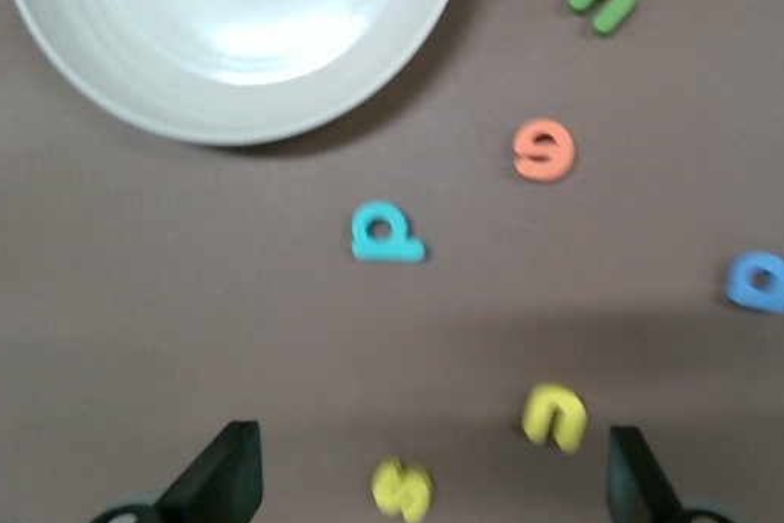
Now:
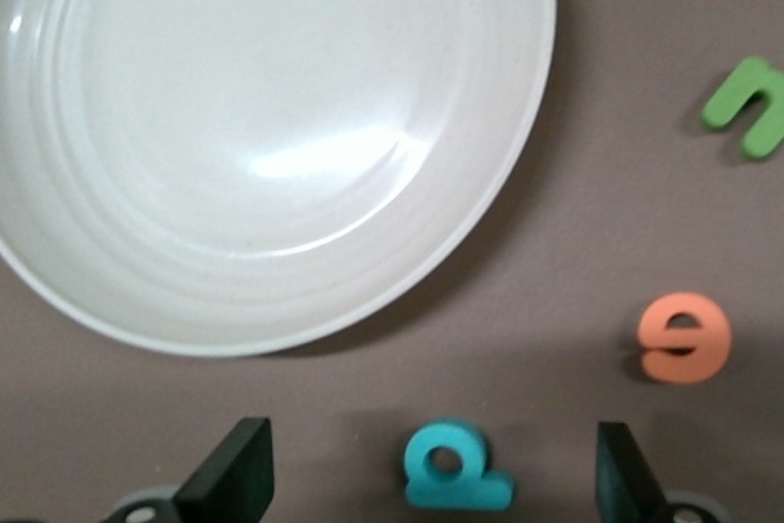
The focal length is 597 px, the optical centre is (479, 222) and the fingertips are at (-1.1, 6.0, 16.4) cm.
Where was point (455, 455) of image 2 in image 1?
[387, 225]
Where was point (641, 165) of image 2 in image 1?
[525, 33]
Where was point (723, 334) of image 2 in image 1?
[569, 149]
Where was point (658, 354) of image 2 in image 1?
[527, 160]
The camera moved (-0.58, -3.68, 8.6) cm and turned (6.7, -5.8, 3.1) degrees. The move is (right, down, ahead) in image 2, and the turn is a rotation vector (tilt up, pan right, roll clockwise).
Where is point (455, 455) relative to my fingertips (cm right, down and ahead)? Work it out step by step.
In image 1: (387, 225)
Lens distortion: small
With the camera's turn undone = (387, 225) rotated by (-6.7, 5.8, -3.1) degrees = (450, 298)
Shift in y = 298 - 455 = -157 px
Pixels from centre = 298 - 222 = 76 px
Depth = (focal length * move down - pixels from centre * move ahead) / shift = (597 * (-3.68) - 76 * 8.6) / (-157) = (-2196.96 - 653.6) / (-157) = -2850.56 / (-157) = 18.2 cm
Right of the camera = (x - centre x) * depth / focal length = (455 - 479) * 18.2 / 597 = -0.7 cm
Down from the camera = (y - centre y) * depth / focal length = (455 - 222) * 18.2 / 597 = 7.1 cm
Offset = (right, down, depth) - fingertips = (-0.7, 7.1, 18.2) - (-1.1, 6.0, 16.4) = (0.4, 1.1, 1.8) cm
Between the fingers? no
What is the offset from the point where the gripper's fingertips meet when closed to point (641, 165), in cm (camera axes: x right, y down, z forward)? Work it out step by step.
In image 1: (525, 33)
Lens distortion: small
With the camera's turn undone = (525, 33) rotated by (-6.7, 5.8, -3.1) degrees = (576, 102)
Shift in x = 576 - 641 = -65 px
Pixels from centre = 576 - 479 = 97 px
Depth = (focal length * move right - pixels from centre * move ahead) / shift = (597 * (-0.58) - 97 * 8.6) / (-65) = (-346.26 - 834.2) / (-65) = -1180.46 / (-65) = 18.2 cm
Right of the camera = (x - centre x) * depth / focal length = (641 - 479) * 18.2 / 597 = 4.9 cm
Down from the camera = (y - centre y) * depth / focal length = (165 - 222) * 18.2 / 597 = -1.7 cm
Offset = (right, down, depth) - fingertips = (4.9, -1.7, 18.2) - (-1.1, 6.0, 16.4) = (6.0, -7.7, 1.8) cm
Between the fingers? no
